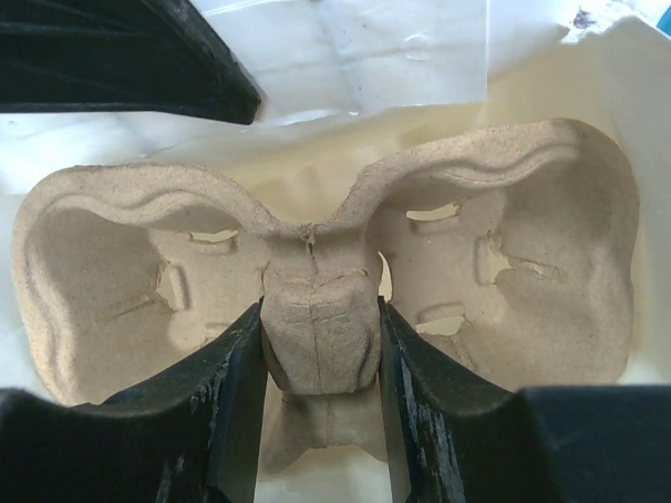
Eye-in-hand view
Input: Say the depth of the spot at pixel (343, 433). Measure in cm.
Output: Around 13.7 cm.
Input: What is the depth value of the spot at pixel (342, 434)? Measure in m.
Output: It's roughly 0.137 m from the lens.
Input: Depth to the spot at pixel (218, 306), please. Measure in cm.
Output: Looks like 17.2 cm.
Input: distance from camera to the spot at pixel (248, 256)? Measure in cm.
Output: It's roughly 16.5 cm from the lens.
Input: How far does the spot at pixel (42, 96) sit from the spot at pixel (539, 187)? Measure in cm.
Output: Straight line: 14.7 cm.
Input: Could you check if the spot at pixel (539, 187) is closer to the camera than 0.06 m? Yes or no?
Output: no
